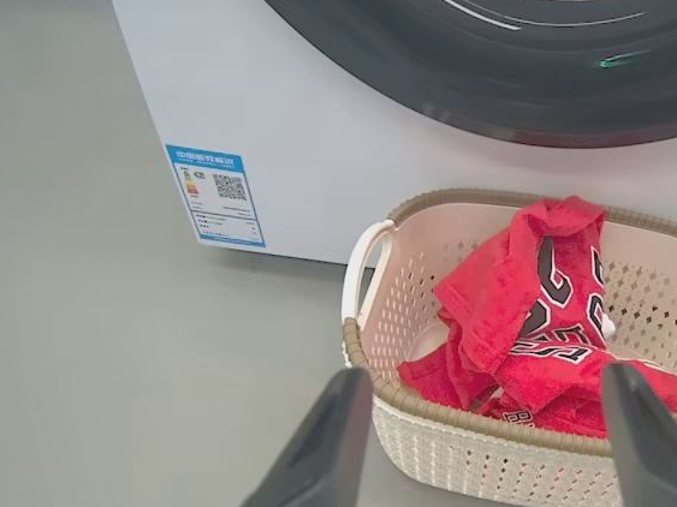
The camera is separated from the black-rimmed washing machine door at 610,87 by 0.35 metres.
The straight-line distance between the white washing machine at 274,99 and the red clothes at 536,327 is 0.25 metres.
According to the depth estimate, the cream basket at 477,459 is 0.33 metres from the camera.
